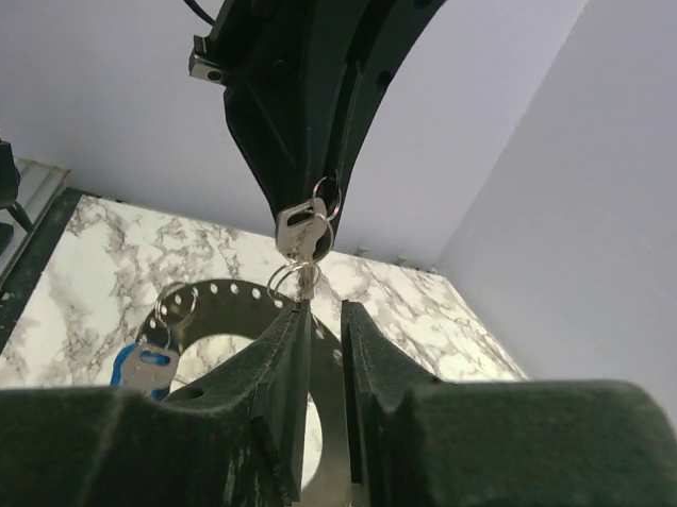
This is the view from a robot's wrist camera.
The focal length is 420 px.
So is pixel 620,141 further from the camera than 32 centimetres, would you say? yes
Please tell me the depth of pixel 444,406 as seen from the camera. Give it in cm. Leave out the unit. 3.2
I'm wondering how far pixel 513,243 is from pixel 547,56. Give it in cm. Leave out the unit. 35.5
